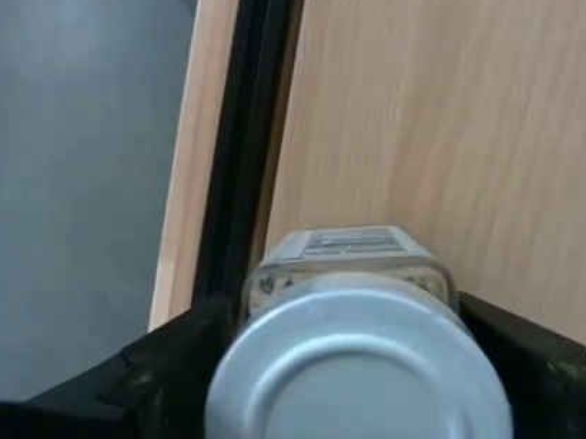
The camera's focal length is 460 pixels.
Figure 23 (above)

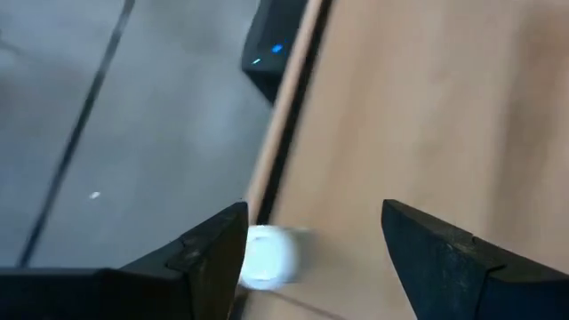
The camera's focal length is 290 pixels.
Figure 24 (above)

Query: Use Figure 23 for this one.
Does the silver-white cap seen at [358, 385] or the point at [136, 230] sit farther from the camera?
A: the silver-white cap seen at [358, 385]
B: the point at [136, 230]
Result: B
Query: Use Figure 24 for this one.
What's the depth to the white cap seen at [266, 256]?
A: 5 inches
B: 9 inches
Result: B
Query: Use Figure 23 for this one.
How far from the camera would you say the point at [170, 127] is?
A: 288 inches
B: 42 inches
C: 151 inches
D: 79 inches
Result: B
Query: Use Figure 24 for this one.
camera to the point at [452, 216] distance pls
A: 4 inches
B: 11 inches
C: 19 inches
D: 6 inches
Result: B
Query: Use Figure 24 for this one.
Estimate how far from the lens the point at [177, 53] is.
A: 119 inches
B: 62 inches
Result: B
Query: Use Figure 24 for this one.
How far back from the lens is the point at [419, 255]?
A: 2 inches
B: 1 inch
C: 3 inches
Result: C
